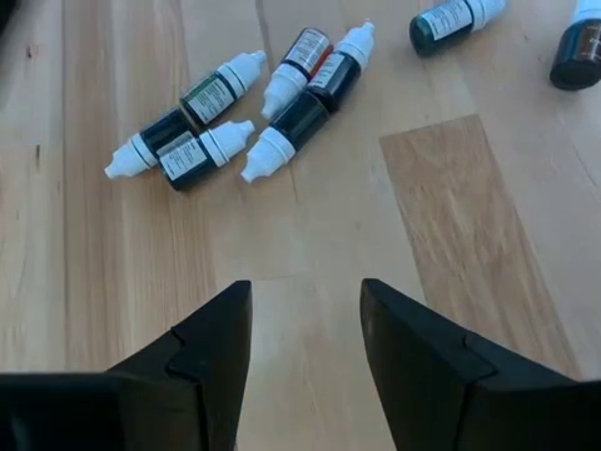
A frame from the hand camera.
<question>In this frame rotated by 180 degrees, is the dark vial at (587, 38) to the right or left of the white cap at (271, 154)?
A. left
B. right</question>
<answer>A. left</answer>
<question>After a left-right flip of the image, is the dark vial at (587, 38) to the left or right of the small vial at (312, 48)?
A. right
B. left</question>
<answer>B. left</answer>
<question>After applying np.flipud to the image, which would appear higher, the small vial at (312, 48) or the white cap at (271, 154)?
A. the small vial
B. the white cap</question>
<answer>B. the white cap</answer>
